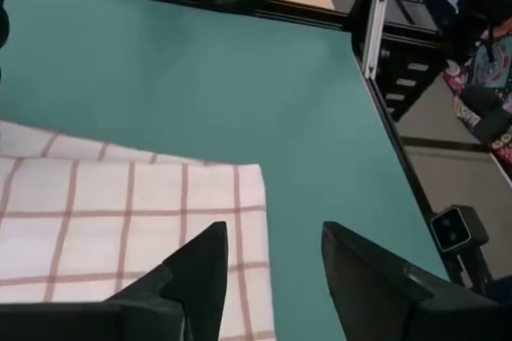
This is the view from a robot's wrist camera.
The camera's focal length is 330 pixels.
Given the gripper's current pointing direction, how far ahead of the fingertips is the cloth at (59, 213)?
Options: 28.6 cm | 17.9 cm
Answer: 17.9 cm
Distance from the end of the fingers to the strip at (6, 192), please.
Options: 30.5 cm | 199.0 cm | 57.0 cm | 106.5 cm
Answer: 30.5 cm
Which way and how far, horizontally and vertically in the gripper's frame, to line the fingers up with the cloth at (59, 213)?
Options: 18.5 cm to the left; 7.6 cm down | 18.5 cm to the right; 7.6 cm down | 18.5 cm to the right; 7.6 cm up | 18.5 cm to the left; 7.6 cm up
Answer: 18.5 cm to the left; 7.6 cm down
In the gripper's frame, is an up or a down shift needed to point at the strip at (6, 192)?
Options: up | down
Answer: down
